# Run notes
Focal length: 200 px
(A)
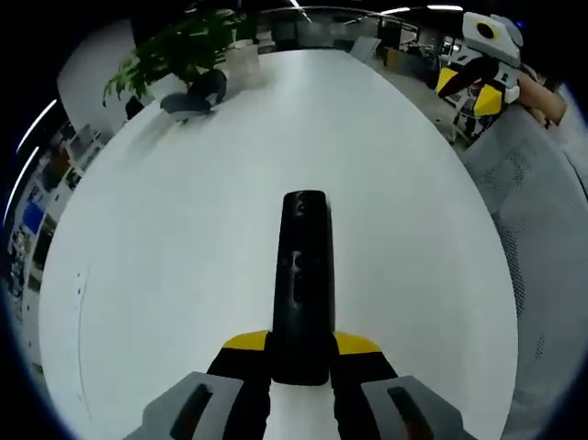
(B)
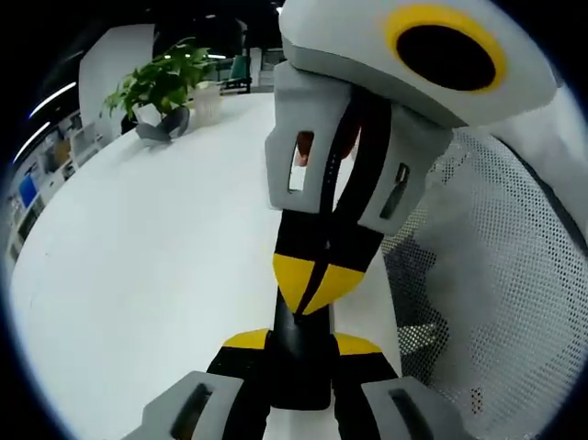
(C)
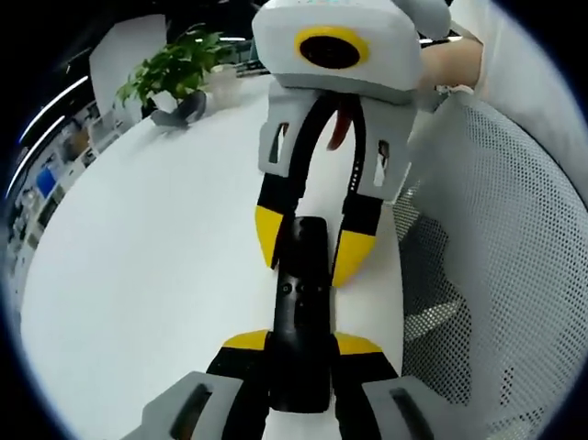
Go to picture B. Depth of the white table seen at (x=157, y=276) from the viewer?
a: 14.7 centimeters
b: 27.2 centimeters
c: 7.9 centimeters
a
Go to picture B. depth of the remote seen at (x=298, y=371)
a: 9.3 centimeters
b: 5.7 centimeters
a
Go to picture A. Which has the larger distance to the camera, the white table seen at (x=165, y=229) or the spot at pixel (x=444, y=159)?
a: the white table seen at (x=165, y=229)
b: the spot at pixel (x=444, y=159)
b
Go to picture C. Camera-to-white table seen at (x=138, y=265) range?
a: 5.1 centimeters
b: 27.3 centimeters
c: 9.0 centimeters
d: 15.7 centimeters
d
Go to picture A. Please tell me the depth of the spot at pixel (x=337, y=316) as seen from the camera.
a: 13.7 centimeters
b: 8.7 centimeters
a
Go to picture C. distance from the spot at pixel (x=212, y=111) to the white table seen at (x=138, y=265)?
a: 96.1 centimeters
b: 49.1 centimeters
b
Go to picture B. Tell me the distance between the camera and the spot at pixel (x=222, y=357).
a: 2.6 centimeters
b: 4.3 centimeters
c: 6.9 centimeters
c
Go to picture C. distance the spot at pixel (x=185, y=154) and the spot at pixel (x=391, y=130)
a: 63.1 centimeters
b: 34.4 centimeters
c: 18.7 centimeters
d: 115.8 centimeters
b
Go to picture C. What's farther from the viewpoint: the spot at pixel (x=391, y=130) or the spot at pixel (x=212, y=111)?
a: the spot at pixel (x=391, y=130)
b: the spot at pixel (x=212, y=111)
b
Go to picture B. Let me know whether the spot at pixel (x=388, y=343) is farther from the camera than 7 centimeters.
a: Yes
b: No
a
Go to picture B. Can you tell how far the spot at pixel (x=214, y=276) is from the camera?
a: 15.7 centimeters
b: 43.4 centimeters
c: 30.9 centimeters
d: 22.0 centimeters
a
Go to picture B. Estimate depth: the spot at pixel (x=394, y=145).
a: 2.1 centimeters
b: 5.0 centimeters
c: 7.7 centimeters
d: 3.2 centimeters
c
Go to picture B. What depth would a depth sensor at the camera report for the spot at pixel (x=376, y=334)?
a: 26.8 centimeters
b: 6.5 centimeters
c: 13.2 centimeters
c
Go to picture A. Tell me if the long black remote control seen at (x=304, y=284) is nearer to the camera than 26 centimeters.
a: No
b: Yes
b
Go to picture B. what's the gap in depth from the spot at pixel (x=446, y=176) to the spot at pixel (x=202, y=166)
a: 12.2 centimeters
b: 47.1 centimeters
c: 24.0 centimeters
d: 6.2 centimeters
a
